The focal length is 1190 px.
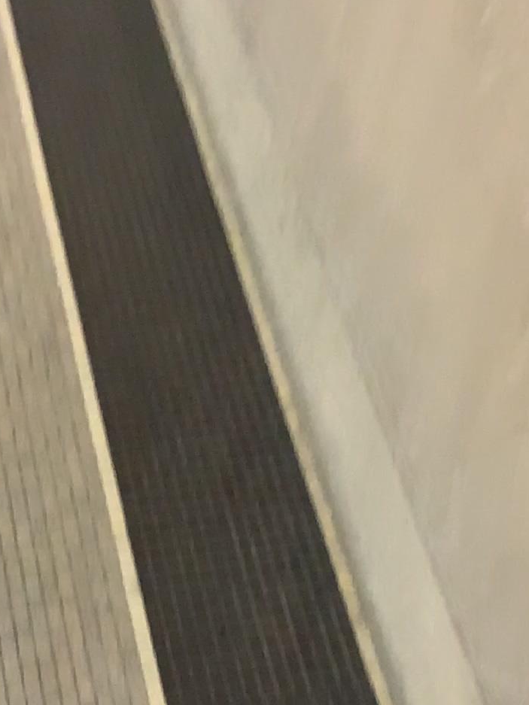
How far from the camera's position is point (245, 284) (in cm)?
185

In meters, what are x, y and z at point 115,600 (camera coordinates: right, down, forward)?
(-0.18, 0.31, 1.46)

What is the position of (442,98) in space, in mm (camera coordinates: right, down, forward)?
(175, -249, 1226)

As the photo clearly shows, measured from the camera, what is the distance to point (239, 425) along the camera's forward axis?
5.50 ft

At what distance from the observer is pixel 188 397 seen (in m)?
1.69

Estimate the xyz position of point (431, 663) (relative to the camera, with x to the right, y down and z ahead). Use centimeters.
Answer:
(19, 35, 132)

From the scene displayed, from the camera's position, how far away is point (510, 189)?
1116 millimetres

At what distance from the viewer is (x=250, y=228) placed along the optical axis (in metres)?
1.83

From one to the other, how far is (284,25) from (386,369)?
511mm

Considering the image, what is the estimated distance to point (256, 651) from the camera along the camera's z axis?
4.79 ft

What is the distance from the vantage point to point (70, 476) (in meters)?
1.56

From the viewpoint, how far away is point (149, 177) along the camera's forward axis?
1.96 meters

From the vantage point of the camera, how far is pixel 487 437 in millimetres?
1177
